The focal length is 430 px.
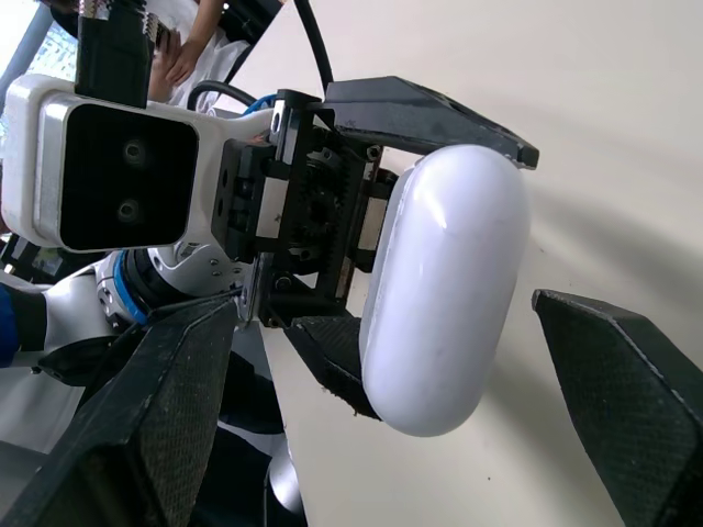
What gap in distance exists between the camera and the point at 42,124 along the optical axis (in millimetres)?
111

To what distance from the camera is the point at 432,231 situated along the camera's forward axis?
0.068m

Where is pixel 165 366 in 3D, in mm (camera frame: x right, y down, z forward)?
(-29, 16, 66)

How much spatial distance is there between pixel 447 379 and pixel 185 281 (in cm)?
26.0

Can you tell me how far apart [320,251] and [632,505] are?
0.118 m

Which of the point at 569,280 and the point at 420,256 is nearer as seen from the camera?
the point at 420,256

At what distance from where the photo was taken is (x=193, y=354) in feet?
0.244

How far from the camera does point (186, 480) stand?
6.8cm

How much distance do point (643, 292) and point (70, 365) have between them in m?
0.352

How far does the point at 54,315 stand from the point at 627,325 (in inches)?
14.19

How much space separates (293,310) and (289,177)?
0.045m

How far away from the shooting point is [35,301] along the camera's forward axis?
0.311 metres

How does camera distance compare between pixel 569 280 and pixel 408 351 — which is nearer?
pixel 408 351

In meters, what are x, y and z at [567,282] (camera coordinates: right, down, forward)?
(0.086, 0.007, 0.172)

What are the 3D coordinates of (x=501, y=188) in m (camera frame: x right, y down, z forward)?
(0.023, -0.012, 0.067)

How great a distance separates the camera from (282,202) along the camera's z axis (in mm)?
140

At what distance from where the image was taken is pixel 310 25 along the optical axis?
0.175 m

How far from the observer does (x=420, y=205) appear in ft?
0.229

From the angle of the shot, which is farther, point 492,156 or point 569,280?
point 569,280

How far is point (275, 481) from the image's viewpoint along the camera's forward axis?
368mm

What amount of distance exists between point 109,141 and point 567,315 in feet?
0.410
